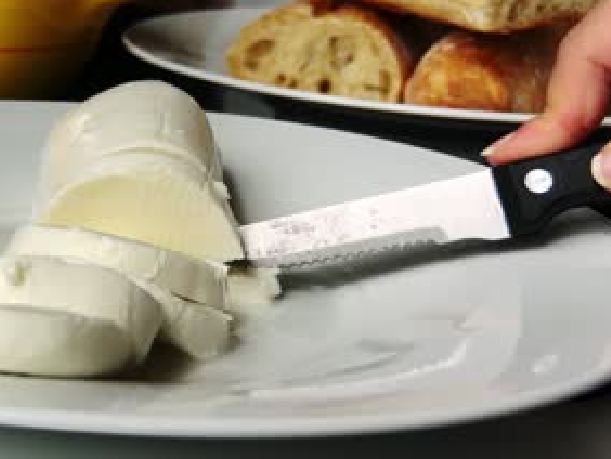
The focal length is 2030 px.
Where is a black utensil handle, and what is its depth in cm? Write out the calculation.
Position in the image: (549, 187)
Edges: (501, 202), (590, 174)
Apparent span = sqrt((590 - 501)**2 + (202 - 174)**2) = 93 px
Real span ~ 3.2 cm
Depth = focal length * real span / apparent span = 2030 * 3.2 / 93 = 69.8 cm
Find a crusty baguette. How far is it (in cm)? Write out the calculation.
Position in the image: (326, 48)
Edges: (232, 42), (417, 57)
Apparent span = sqrt((417 - 232)**2 + (57 - 42)**2) = 186 px
Real span ~ 9.0 cm
Depth = focal length * real span / apparent span = 2030 * 9.0 / 186 = 98.2 cm
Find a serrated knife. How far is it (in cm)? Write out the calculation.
Position in the image: (432, 215)
Edges: (245, 250), (592, 180)
Apparent span = sqrt((592 - 245)**2 + (250 - 180)**2) = 354 px
Real span ~ 12.2 cm
Depth = focal length * real span / apparent span = 2030 * 12.2 / 354 = 70.0 cm
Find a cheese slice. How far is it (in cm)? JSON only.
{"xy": [46, 291], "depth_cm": 61.1}
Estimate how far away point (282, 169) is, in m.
0.80
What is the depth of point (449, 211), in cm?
69.9
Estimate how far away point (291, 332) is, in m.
0.67
